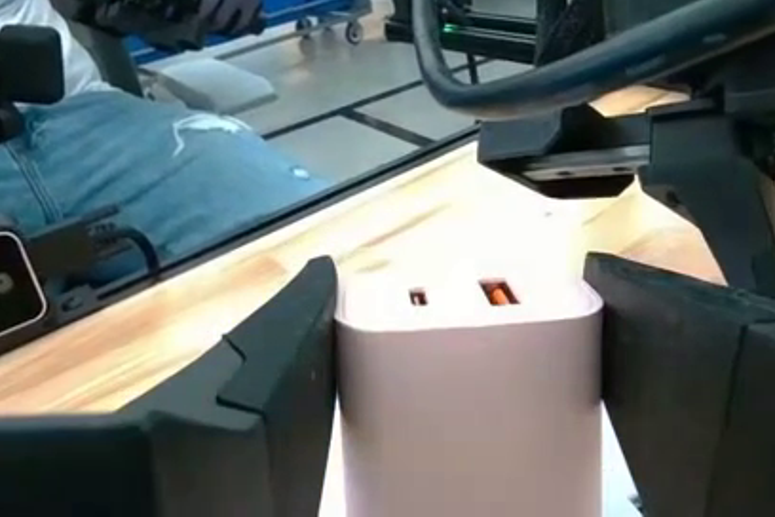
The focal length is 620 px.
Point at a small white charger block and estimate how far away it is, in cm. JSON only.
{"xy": [466, 352], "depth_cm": 8.5}
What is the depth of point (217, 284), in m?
0.266
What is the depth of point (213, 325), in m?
0.241
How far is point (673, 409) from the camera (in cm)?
6.9
